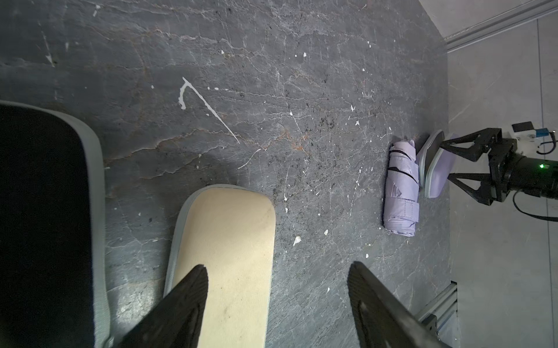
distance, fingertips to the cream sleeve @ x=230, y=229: 54 mm
